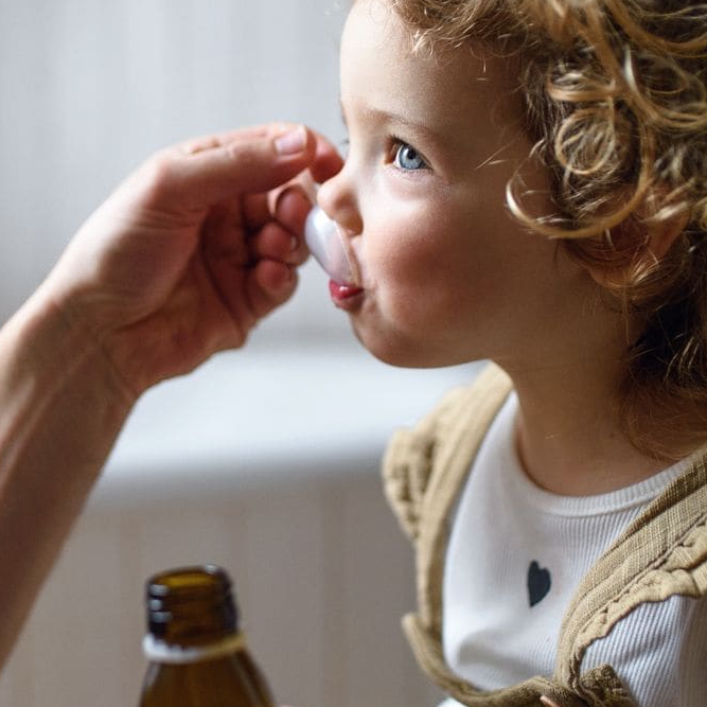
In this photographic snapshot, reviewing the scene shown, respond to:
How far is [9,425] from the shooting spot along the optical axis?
0.73 m

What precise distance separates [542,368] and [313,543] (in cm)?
63

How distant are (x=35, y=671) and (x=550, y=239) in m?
0.74

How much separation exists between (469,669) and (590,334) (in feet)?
0.63

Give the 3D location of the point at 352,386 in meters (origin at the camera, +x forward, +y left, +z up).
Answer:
(2.06, 0.00, -0.05)

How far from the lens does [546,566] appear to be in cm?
66

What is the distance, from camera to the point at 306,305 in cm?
233

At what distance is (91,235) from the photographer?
2.52 ft

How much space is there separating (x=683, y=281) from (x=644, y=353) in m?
0.04

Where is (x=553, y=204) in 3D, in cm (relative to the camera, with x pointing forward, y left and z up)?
(60, -9, 7)

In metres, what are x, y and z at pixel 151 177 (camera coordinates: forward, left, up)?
(0.75, 0.12, 0.10)

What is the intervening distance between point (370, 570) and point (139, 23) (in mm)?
1441

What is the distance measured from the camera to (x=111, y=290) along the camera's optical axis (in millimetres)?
765

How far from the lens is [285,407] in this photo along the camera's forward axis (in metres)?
2.06

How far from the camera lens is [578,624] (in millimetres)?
594

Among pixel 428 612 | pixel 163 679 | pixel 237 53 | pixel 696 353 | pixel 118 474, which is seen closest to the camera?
pixel 163 679

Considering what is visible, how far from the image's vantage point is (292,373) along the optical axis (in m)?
2.20

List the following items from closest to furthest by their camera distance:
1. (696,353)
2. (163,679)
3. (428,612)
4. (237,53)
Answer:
1. (163,679)
2. (696,353)
3. (428,612)
4. (237,53)

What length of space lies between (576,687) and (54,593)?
0.69 m

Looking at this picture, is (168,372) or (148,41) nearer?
(168,372)

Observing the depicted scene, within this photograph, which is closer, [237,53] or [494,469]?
[494,469]

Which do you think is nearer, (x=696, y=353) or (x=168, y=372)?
(x=696, y=353)

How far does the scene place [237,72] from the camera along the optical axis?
234 cm
